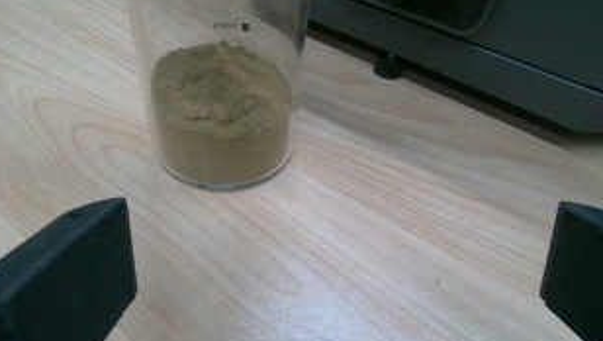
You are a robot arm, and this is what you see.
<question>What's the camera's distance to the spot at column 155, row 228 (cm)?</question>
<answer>12.4</answer>
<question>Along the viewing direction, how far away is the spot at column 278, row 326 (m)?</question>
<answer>0.106</answer>
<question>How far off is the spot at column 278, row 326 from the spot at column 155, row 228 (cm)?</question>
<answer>4.7</answer>
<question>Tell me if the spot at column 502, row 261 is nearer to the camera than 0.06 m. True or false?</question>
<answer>false</answer>
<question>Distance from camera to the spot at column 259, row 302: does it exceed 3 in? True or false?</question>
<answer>true</answer>
